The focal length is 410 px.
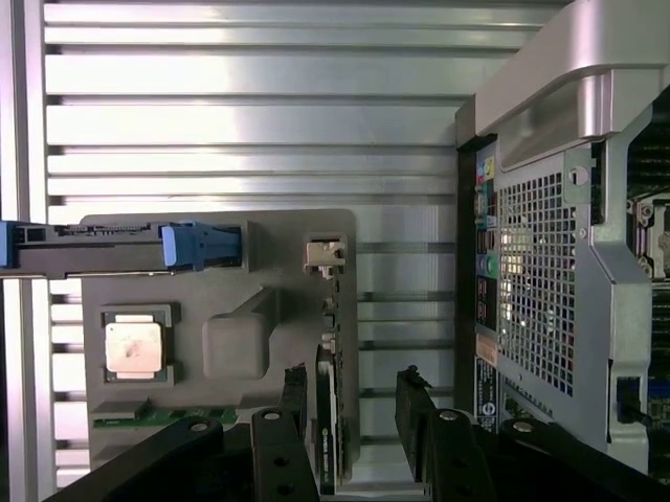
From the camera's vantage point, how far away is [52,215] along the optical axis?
33.1 cm

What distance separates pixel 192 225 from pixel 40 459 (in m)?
0.285

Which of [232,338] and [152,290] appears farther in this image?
[152,290]

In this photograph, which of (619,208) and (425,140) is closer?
(619,208)

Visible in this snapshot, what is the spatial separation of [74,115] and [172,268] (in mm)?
235

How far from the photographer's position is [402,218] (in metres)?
0.335

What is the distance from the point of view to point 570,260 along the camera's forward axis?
0.646 ft

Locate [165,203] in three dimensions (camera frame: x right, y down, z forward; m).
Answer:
(-0.136, -0.042, 0.331)

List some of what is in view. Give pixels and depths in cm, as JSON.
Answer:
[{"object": "grey holder tray", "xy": [277, 235], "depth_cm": 32.8}, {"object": "square CPU", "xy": [137, 346], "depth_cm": 31.1}, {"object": "hard drive", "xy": [106, 246], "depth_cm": 17.7}, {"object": "computer case", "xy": [534, 283], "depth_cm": 23.4}, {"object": "green memory stick", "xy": [158, 415], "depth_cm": 31.4}, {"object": "slatted aluminium tabletop", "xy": [252, 116], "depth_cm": 33.0}]

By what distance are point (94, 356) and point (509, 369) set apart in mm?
308

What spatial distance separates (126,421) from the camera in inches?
11.95

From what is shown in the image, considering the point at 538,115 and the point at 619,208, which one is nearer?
the point at 619,208

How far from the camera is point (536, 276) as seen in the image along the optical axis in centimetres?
23.0

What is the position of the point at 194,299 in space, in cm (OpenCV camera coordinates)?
(-11.1, 3.5, 32.7)

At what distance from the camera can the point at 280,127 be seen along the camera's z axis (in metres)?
0.330

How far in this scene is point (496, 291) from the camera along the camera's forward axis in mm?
283

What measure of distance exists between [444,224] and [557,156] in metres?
0.133

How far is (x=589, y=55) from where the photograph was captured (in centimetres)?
16.8
